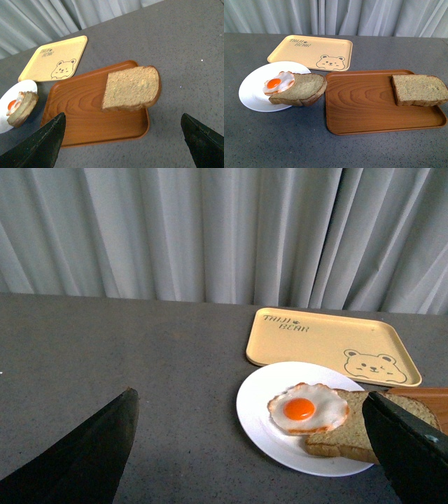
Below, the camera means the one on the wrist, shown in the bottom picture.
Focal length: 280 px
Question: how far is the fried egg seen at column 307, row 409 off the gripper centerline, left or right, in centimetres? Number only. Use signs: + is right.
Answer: 10.8

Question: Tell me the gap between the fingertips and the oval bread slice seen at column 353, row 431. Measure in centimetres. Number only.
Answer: 29.4

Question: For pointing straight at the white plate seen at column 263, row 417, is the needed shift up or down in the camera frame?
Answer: down

